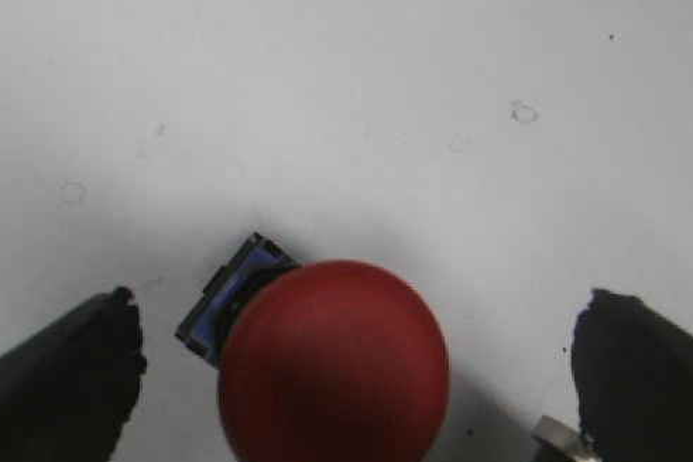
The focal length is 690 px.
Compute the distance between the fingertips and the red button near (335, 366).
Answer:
6mm.
